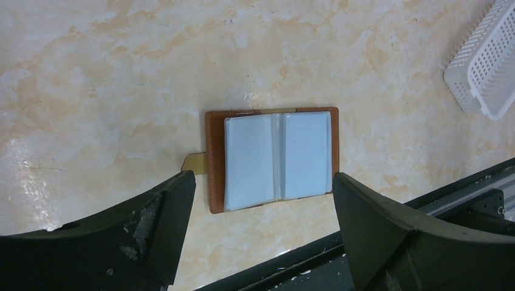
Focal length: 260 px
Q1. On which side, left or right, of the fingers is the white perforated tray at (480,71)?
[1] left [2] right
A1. 2

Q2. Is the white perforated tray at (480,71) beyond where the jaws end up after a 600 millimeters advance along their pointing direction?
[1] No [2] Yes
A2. 1

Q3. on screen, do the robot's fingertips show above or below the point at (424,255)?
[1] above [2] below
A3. 1

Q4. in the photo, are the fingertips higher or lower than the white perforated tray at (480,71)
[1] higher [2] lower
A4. 2

